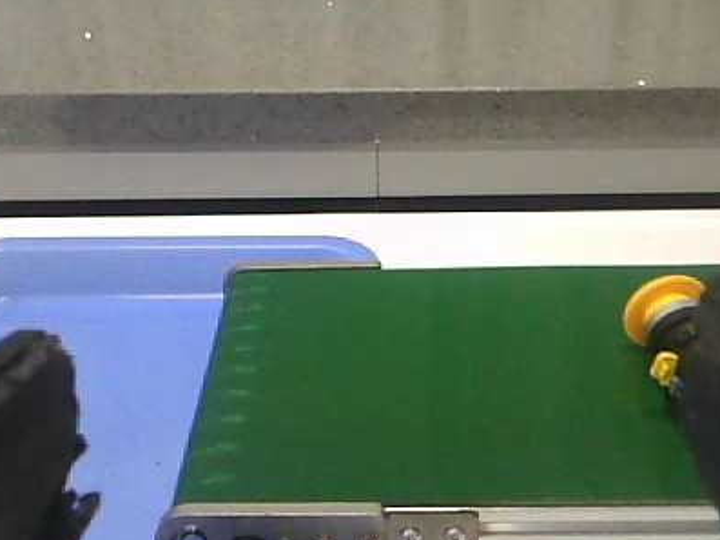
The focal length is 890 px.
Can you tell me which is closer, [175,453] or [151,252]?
[175,453]

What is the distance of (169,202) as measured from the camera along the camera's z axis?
63.8 centimetres

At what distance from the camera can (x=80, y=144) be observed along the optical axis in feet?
2.00

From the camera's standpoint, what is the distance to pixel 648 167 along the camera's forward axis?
0.61 meters

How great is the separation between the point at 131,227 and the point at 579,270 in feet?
1.05

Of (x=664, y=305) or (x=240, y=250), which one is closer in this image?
(x=664, y=305)

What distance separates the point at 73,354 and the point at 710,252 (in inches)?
15.60

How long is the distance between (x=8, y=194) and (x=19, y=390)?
0.59 m

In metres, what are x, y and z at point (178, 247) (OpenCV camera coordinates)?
(-0.110, -0.014, 0.542)

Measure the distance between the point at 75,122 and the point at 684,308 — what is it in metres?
0.41

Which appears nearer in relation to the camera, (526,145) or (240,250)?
(240,250)

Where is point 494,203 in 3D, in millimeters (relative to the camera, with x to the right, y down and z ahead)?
(96, -47, 632)

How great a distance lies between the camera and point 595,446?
35.3 cm

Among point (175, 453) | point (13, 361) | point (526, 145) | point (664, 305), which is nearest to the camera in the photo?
point (13, 361)

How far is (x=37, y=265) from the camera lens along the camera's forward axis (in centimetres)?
54.5

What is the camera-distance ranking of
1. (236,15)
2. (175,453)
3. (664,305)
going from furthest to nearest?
1. (236,15)
2. (175,453)
3. (664,305)

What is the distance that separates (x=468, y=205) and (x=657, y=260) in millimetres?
136

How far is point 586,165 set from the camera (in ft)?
2.00

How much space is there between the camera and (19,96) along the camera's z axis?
23.14 inches

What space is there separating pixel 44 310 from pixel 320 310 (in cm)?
20.2

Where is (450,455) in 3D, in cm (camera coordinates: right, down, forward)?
(3.5, 7.1, 35.1)

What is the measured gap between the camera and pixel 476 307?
16.85 inches

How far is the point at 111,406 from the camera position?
0.47m
